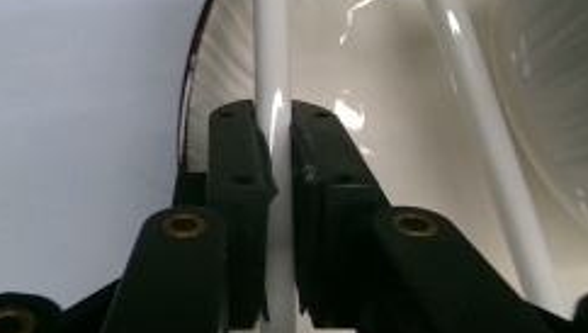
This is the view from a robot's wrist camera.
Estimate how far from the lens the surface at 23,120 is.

5 in.

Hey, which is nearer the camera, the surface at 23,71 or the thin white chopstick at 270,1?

The thin white chopstick at 270,1.

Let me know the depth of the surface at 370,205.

3 in.

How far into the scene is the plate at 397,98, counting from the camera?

5 in.

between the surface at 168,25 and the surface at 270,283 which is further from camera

The surface at 168,25.

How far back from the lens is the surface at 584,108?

4 in.

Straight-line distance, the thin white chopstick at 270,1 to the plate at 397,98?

2 in.

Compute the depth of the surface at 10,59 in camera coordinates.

5 in.

